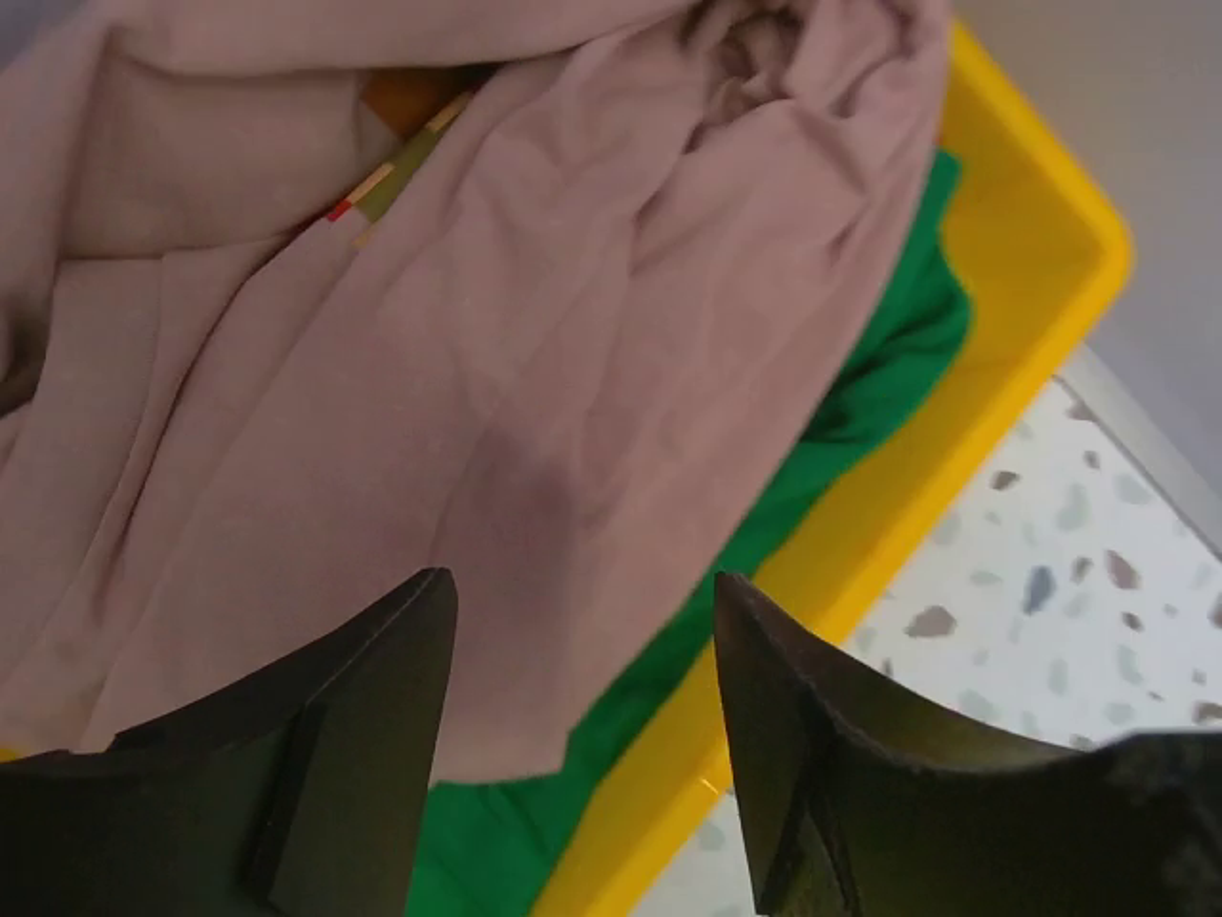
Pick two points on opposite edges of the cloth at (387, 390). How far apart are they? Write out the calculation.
Actual size ≈ 20.4 cm
Edges: (37, 390), (823, 390)
Size in the image = 823 - 37 = 786 px
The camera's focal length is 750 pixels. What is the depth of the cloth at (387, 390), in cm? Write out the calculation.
Distance from the camera = focal length · actual size / size in the image = 750 · 20.4 / 786 = 19.5 cm
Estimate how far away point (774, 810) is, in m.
0.09
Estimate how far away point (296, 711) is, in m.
0.08
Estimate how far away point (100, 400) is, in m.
0.18
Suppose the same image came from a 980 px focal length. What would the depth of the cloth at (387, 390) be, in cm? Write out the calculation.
Distance from the camera = focal length · actual size / size in the image = 980 · 20.4 / 786 = 25.4 cm
